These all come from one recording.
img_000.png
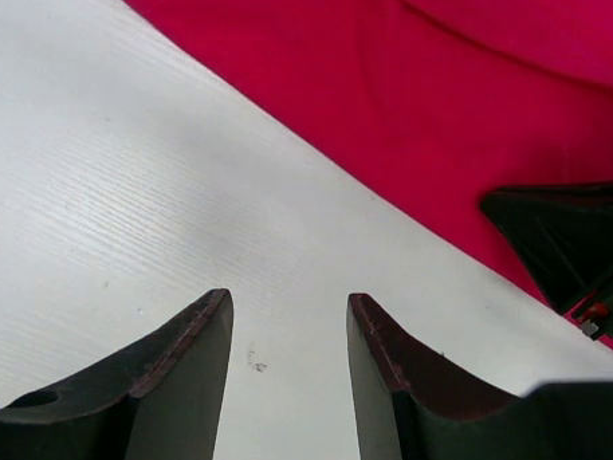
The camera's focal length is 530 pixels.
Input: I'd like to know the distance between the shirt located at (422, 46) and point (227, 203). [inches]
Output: 5.6 inches
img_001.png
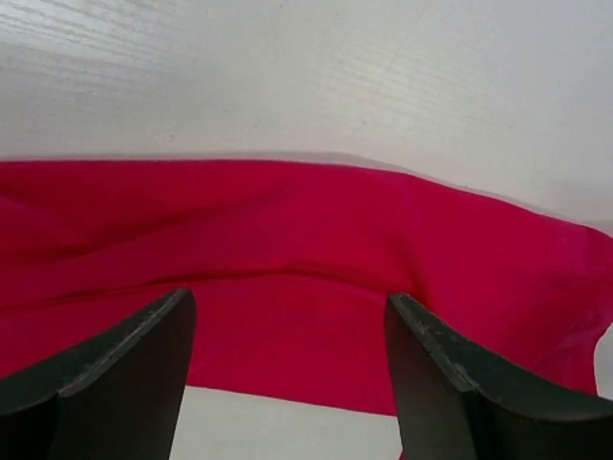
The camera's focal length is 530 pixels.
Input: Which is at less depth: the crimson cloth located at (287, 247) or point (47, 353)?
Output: point (47, 353)
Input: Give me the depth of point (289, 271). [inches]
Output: 12.0 inches
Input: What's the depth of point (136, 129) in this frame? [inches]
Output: 9.7 inches
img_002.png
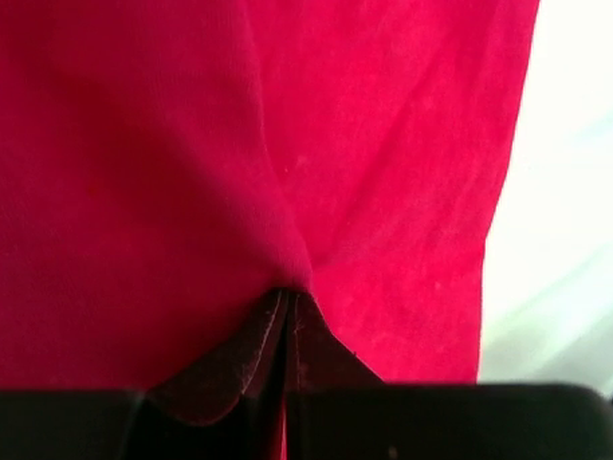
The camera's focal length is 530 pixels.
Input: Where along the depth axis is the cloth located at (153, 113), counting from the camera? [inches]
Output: 4.4 inches
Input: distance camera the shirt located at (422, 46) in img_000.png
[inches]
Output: 11.7 inches
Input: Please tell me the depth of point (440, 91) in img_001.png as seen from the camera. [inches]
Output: 13.1 inches
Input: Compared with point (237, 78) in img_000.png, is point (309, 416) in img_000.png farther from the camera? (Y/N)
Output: Y
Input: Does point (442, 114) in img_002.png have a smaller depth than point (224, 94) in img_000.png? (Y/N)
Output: Y
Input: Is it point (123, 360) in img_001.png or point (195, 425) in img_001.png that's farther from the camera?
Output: point (195, 425) in img_001.png
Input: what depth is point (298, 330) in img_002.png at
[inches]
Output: 4.3 inches
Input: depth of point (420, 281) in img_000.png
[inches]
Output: 13.3 inches
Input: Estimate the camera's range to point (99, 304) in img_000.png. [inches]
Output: 12.3 inches
